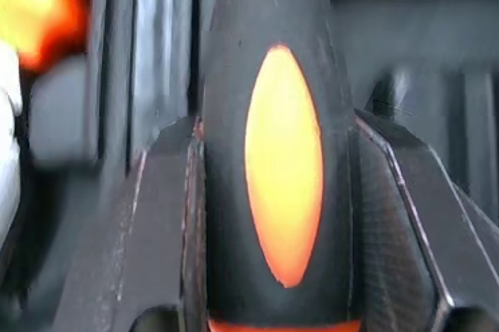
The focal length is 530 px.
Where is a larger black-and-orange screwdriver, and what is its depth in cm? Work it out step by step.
Pixel: (278, 115)
Edge pixels: (206, 79), (347, 75)
Apparent size = sqrt((347 - 206)^2 + (79 - 75)^2) = 141 px
True size: about 2.2 cm
Distance = focal length * true size / apparent size = 530 * 2.2 / 141 = 8.3 cm
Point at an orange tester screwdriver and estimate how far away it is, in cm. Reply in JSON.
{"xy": [31, 4], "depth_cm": 11.2}
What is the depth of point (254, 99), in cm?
8.0
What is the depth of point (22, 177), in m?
0.114
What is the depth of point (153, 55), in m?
0.107
